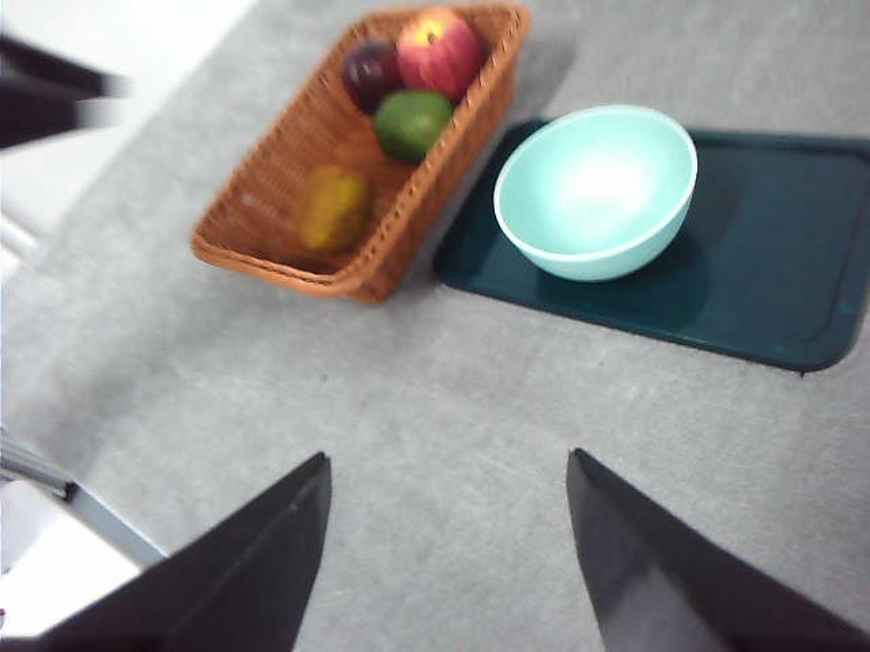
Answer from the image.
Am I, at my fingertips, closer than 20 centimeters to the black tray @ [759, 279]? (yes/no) no
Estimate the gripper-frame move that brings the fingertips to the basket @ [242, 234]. left 17.1 centimeters; down 4.4 centimeters; forward 40.6 centimeters
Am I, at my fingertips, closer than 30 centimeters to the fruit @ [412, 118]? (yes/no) no
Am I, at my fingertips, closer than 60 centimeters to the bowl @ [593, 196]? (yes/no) yes
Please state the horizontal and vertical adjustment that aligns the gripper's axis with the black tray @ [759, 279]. right 18.0 centimeters; down 3.2 centimeters
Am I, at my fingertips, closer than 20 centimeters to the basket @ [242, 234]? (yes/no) no
